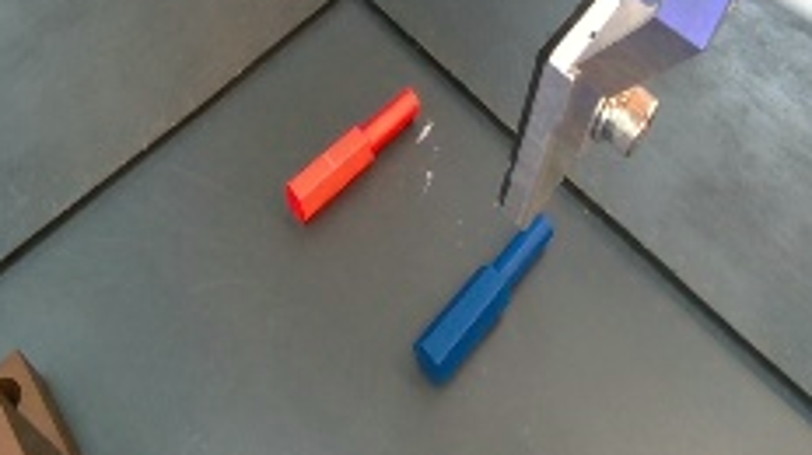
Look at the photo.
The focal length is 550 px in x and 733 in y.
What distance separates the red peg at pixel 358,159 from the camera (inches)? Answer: 13.5 in
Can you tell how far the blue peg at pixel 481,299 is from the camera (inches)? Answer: 11.6 in
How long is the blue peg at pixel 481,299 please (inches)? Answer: 4.0 in
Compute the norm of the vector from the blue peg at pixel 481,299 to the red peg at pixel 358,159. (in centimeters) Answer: 10.1 cm
